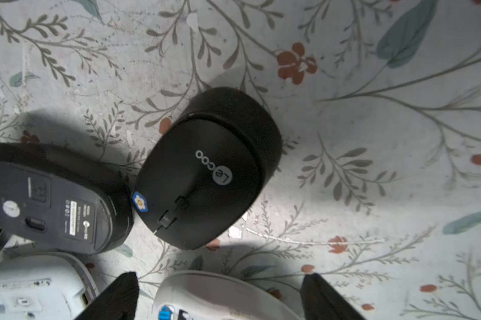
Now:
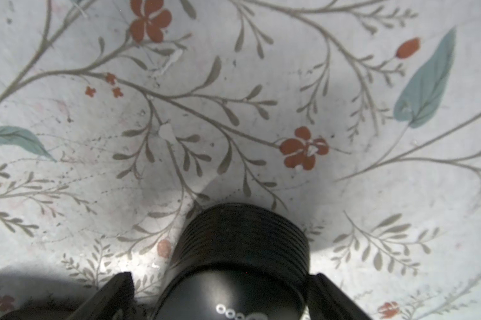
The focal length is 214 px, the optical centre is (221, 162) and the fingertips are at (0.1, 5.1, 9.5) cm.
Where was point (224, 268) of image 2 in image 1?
[211, 120]
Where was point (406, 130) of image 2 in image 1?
[384, 68]
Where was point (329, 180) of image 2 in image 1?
[311, 99]
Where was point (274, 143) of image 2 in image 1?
[274, 52]
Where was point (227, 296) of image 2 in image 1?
[207, 144]
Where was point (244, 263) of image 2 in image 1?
[228, 122]
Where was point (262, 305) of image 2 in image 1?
[231, 162]
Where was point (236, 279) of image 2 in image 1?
[218, 132]
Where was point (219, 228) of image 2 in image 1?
[215, 96]
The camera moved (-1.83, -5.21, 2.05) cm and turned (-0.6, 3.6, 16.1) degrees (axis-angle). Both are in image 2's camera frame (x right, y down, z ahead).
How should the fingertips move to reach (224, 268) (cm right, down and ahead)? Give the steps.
Match in image 1: (211, 120)
Lens distortion: small
Corrected for the turn = (211, 120) rotated by (0.6, -3.6, -16.1) degrees = (186, 124)
Disparity in y = 124 - 268 = -144 px
Pixels from centre = 124 - 162 = -38 px
Depth = (focal length * move down - pixels from centre * move ahead) / disparity = (214 * (-5.21) - (-38) * 2.05) / (-144) = (-1114.94 - (-77.9)) / (-144) = -1037.04 / (-144) = 7.2 cm
Right of the camera ≈ 0.1 cm
Down from the camera ≈ 3.3 cm
From the fingertips = (right, down, depth) - fingertips = (0.1, 3.3, 7.2) - (0.1, 5.1, 9.5) = (0.0, -1.8, -2.3) cm
Is that point where the fingertips would close? no
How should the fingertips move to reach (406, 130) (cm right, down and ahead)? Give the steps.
Match in image 1: (384, 68)
Lens distortion: small
Corrected for the turn = (384, 68) rotated by (0.6, -3.6, -16.1) degrees = (334, 31)
Disparity in y = 31 - 130 = -99 px
Pixels from centre = 31 - 162 = -131 px
Depth = (focal length * move down - pixels from centre * move ahead) / disparity = (214 * (-5.21) - (-131) * 2.05) / (-99) = (-1114.94 - (-268.55)) / (-99) = -846.39 / (-99) = 8.5 cm
Right of the camera = (x - centre x) * depth / focal length = (406 - 221) * 8.5 / 214 = 7.3 cm
Down from the camera = (y - centre y) * depth / focal length = (130 - 162) * 8.5 / 214 = -1.3 cm
From the fingertips = (right, down, depth) - fingertips = (7.3, -1.3, 8.5) - (0.1, 5.1, 9.5) = (7.2, -6.4, -1.0) cm
Is that point where the fingertips would close? no
